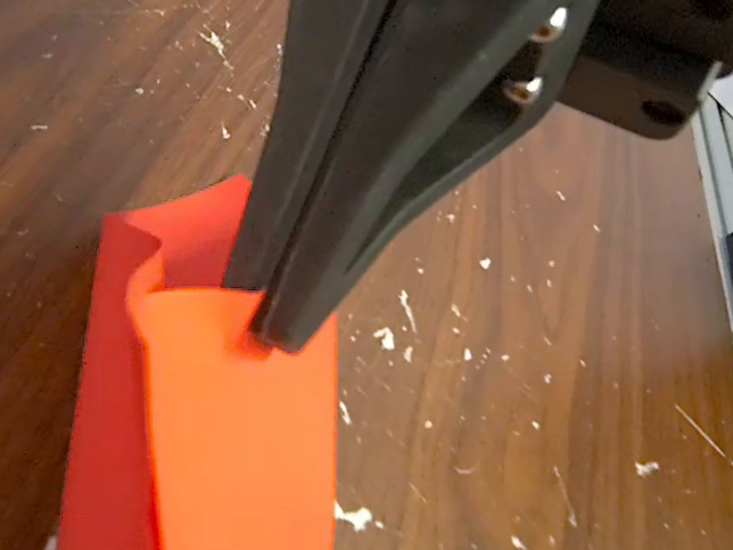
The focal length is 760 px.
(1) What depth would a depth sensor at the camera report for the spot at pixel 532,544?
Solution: About 25.0 centimetres from the camera.
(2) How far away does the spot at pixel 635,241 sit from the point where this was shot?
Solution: The camera is 42.9 centimetres from the spot at pixel 635,241.
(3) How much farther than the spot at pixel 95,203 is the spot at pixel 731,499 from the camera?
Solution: The spot at pixel 731,499 is 17.9 centimetres farther back.
